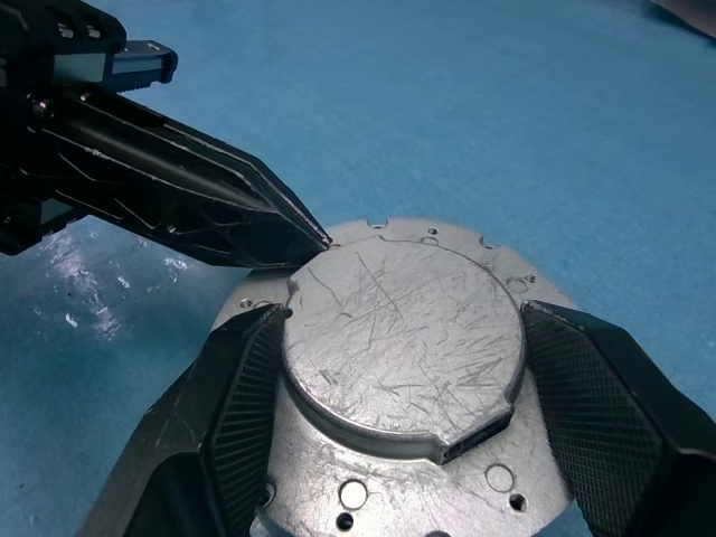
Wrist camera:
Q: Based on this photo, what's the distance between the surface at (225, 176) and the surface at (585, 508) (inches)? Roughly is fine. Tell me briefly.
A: Looks like 4 inches.
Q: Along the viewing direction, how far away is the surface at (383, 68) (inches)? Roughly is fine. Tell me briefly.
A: Approximately 11 inches.
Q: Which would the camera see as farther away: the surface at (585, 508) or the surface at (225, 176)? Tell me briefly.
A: The surface at (225, 176), it's more distant.
